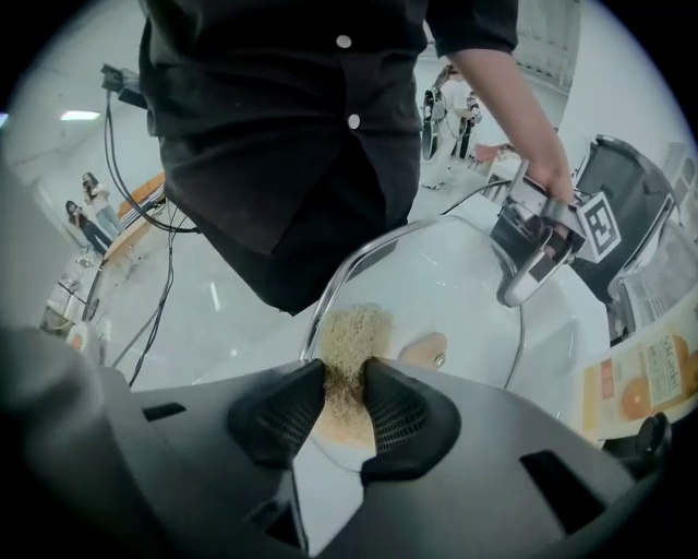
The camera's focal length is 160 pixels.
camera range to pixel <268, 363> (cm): 13.0
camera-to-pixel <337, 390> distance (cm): 9.9
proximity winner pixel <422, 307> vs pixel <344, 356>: pixel <344, 356>
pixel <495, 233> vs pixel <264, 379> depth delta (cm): 12.2
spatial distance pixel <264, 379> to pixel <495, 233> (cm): 30.6
